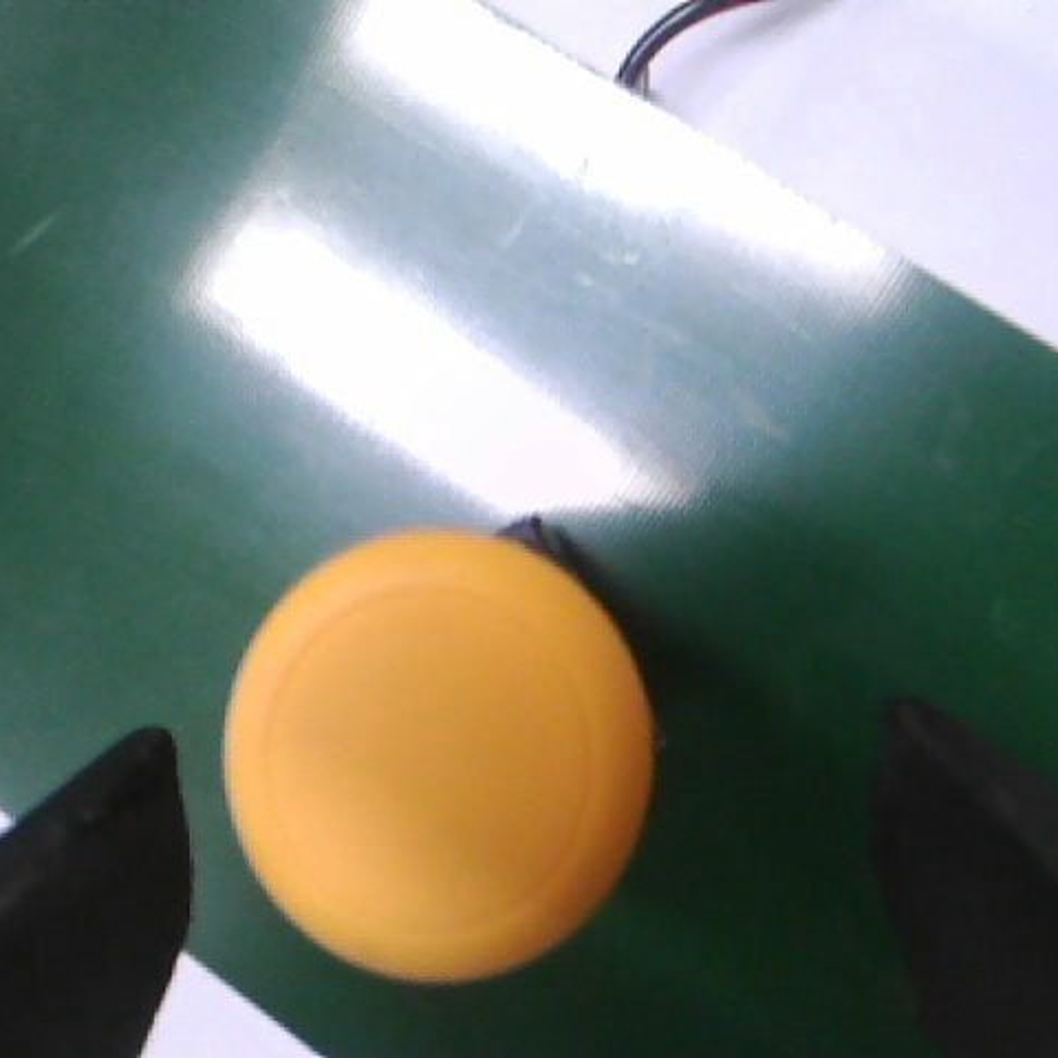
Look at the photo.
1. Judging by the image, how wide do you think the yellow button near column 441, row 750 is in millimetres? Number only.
41
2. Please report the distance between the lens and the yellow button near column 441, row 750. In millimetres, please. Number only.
99
